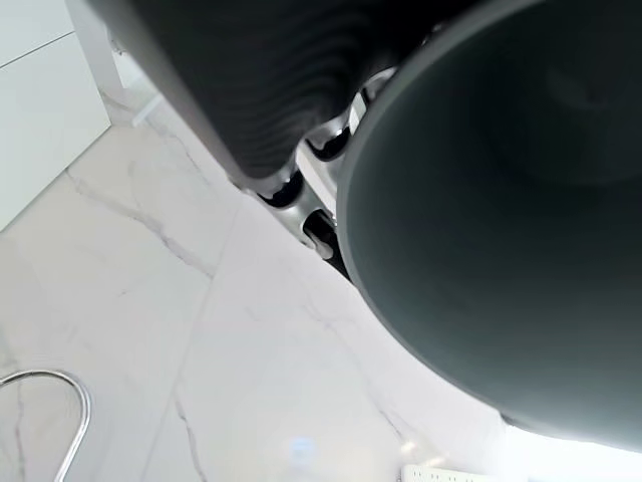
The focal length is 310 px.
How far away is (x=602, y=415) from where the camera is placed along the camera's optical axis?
0.104 metres

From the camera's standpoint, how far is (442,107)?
120 millimetres

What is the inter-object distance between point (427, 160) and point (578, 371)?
0.095 metres

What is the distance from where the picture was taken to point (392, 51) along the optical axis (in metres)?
0.075

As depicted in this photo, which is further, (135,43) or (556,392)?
(556,392)

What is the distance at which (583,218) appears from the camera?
0.479ft

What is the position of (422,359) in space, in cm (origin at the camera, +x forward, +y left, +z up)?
(11.3, -3.4, -3.6)

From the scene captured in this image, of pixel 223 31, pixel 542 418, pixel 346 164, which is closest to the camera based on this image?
pixel 223 31

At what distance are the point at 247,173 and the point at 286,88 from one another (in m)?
0.027

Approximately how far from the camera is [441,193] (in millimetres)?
133

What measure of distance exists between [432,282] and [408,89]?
3.13 inches

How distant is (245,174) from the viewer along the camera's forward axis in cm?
8.6

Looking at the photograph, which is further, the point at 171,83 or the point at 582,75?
the point at 582,75

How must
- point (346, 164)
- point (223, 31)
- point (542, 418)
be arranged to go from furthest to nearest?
point (542, 418) > point (346, 164) > point (223, 31)

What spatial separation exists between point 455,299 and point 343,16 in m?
0.105

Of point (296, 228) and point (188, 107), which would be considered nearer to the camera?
point (188, 107)

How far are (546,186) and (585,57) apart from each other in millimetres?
55

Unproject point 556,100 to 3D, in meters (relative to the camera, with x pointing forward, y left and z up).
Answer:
(0.145, -0.105, 0.073)

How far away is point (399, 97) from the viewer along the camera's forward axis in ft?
0.215

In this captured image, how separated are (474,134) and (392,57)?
8.3cm

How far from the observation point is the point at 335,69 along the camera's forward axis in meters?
0.069

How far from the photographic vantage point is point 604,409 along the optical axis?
10.5 centimetres

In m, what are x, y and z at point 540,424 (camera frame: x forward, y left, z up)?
(0.110, -0.074, -0.058)
